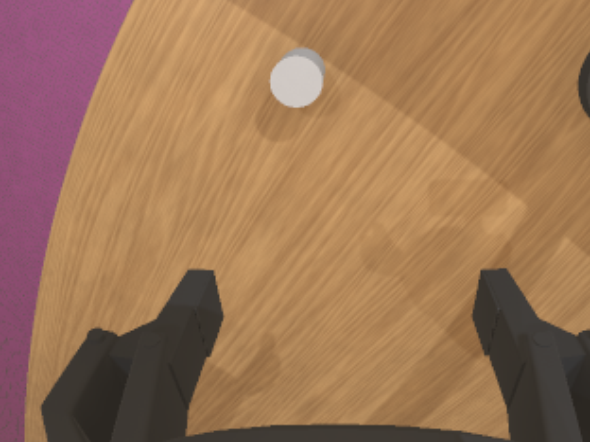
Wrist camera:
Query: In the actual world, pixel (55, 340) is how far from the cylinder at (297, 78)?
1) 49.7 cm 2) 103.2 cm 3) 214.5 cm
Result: 1
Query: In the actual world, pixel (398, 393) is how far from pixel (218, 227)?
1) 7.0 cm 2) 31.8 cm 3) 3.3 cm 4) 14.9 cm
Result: 2
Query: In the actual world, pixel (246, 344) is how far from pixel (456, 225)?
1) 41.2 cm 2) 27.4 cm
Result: 2
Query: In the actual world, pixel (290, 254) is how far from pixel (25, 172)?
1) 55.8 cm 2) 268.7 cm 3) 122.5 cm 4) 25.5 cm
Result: 3
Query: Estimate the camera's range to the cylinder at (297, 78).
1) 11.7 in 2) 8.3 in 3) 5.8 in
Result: 1
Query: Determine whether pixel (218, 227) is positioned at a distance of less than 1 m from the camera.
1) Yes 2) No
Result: 1
